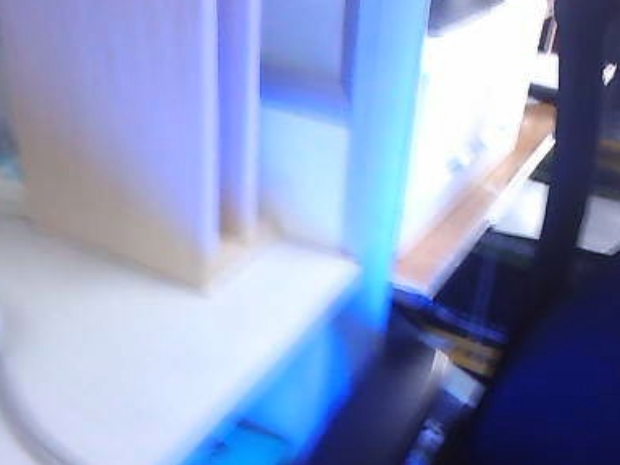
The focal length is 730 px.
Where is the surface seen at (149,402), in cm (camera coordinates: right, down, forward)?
(-11.0, 11.7, 50.3)

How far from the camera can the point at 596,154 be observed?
0.751 metres

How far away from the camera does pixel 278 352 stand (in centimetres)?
56.8

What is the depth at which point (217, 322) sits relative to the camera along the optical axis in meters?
0.590

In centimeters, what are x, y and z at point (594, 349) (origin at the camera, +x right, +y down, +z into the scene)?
(28.2, 11.6, 70.6)

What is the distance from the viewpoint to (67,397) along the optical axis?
501mm

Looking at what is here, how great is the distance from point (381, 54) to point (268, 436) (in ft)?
1.522

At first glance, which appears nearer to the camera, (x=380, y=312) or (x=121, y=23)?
(x=121, y=23)

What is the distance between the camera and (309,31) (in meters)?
0.641

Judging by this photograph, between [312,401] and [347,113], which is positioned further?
[312,401]

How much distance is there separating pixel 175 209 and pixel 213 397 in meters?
0.168

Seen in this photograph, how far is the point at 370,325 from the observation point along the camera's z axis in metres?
0.723

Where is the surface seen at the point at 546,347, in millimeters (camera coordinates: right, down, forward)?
(241, 117, 727)

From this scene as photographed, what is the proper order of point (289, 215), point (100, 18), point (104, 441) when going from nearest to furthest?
point (104, 441) < point (100, 18) < point (289, 215)

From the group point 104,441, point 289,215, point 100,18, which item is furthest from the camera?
point 289,215

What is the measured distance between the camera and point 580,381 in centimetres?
71.9

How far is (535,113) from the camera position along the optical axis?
1.247 metres

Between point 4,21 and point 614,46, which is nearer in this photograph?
point 4,21

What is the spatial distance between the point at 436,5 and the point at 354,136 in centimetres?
27.9

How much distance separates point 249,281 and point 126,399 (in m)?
0.172

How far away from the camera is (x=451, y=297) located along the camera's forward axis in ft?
4.568

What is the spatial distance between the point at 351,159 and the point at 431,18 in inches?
8.77

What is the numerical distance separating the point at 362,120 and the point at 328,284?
0.483ft
